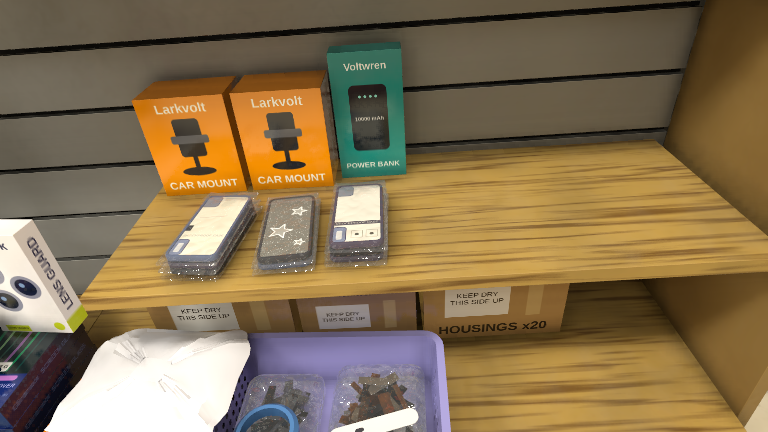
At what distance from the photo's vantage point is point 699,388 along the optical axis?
0.72m

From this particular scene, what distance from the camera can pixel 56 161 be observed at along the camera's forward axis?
0.82m

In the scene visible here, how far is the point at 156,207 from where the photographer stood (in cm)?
72.8

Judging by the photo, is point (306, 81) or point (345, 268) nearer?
point (345, 268)

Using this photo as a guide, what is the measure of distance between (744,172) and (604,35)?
0.28 meters

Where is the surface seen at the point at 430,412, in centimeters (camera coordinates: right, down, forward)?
(7.1, 29.9, 71.2)

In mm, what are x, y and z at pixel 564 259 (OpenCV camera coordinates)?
(217, 52, 564)

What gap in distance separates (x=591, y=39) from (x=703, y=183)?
0.887 ft

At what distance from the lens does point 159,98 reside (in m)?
0.67

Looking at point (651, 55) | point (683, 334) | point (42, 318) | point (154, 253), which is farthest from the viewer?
point (683, 334)

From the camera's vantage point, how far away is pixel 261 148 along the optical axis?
27.99 inches

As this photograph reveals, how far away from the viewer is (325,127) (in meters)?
0.69

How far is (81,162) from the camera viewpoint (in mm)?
823

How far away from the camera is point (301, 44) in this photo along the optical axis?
71.8cm

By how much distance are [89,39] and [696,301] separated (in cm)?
103.2

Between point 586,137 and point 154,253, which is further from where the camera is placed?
point 586,137

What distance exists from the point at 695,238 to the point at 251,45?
2.197 ft

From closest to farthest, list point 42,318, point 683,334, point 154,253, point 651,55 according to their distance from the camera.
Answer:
1. point 154,253
2. point 42,318
3. point 651,55
4. point 683,334

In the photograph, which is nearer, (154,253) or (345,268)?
(345,268)

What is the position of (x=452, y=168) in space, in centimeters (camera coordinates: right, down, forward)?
(11.3, -7.8, 77.1)

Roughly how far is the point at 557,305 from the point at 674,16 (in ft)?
1.58

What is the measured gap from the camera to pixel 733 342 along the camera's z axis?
67.7 cm

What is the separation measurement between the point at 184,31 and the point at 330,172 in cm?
30.2
